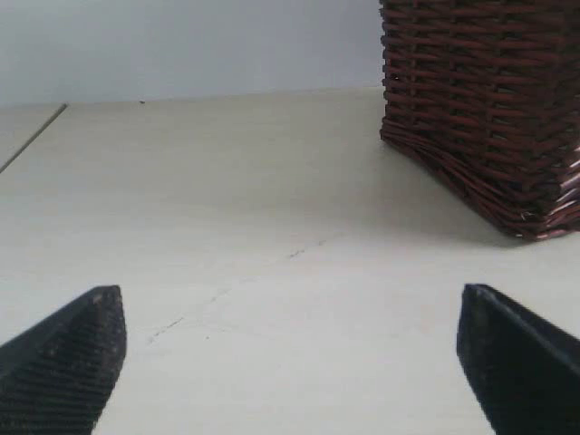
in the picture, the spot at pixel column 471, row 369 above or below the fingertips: Below.
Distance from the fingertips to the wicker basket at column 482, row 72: 0.333 metres.
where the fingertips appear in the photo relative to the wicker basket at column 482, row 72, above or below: Below.
